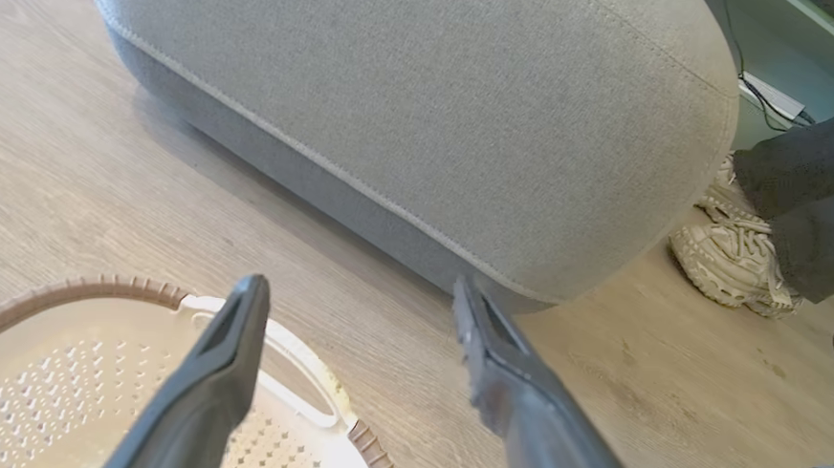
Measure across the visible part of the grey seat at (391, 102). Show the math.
Actual span: about 49.8 cm
Endpoints: (166, 102), (736, 102)
Span in pixels = 736 - 166 = 570 px
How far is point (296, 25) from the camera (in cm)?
37.0
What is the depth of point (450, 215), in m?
0.410
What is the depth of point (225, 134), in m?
0.478
